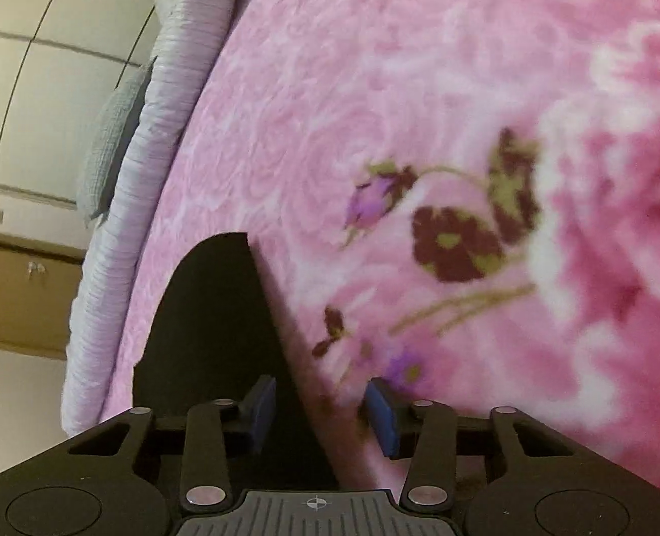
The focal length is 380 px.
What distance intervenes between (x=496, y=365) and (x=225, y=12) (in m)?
0.833

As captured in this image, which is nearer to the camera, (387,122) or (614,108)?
(614,108)

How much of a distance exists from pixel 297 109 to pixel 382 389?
0.267 metres

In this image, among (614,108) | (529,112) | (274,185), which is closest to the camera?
(614,108)

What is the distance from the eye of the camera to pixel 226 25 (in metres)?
0.661

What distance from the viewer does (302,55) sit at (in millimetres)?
336

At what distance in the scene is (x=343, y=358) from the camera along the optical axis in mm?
183

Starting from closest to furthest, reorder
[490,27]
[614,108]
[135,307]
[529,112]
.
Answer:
[614,108]
[529,112]
[490,27]
[135,307]

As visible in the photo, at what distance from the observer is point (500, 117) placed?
134mm

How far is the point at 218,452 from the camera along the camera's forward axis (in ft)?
0.220

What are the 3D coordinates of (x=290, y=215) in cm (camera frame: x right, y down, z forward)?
(-2.8, -3.8, 26.5)

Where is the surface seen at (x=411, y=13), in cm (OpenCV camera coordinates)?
(5.4, -16.6, 19.8)

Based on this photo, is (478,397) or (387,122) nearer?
(478,397)

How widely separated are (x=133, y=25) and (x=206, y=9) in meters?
1.592

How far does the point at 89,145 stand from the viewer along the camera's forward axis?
823mm

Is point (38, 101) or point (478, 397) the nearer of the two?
point (478, 397)

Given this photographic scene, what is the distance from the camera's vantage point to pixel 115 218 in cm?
75.0

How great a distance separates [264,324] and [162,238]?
0.527m

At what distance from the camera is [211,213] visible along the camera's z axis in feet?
1.498

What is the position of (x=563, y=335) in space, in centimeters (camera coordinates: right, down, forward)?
(7.3, 2.0, 10.0)

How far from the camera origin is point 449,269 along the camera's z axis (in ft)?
0.467

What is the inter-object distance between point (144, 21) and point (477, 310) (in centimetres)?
237.8

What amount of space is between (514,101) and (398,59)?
0.098 meters
